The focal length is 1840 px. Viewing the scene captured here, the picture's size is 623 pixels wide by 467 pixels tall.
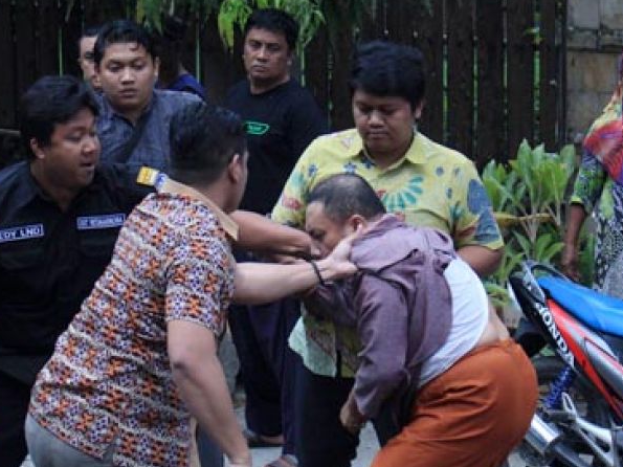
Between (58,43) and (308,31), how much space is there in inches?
122

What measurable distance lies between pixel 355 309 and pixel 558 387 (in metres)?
1.95

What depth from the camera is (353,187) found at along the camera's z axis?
4929 millimetres

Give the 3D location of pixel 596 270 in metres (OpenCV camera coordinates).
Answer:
(1.23, 0.16, 7.94)

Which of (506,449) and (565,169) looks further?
(565,169)

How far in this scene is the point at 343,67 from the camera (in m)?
9.69

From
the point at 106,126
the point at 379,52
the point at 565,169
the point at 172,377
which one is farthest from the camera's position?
the point at 565,169

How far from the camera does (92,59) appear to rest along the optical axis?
686 centimetres

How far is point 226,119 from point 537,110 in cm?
475

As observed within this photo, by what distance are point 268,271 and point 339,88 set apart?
16.7ft

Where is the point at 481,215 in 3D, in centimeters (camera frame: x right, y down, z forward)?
(53, -6, 573)

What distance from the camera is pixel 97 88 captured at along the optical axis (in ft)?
23.3

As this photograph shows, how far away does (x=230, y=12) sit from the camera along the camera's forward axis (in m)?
7.96

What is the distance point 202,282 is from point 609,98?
4.91m

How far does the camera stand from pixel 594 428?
641cm

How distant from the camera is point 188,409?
14.4ft

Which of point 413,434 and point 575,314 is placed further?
point 575,314

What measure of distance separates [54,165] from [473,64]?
4460 millimetres

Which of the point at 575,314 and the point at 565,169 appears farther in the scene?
the point at 565,169

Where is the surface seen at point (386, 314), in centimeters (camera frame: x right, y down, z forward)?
(19, 21, 473)

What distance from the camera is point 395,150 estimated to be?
5.66 metres

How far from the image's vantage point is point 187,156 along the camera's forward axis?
4605 millimetres

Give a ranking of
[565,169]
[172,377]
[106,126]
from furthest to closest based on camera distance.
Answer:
[565,169], [106,126], [172,377]
